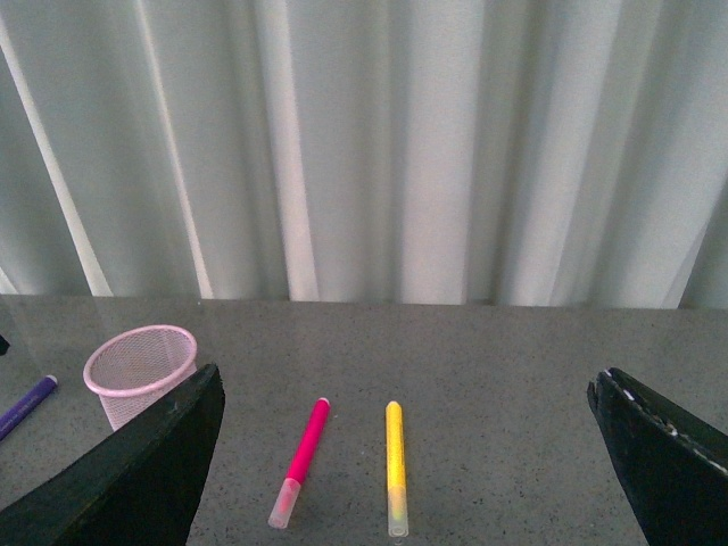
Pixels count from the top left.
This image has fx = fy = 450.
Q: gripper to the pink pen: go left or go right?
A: left
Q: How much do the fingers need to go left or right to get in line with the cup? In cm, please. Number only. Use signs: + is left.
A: 23.1
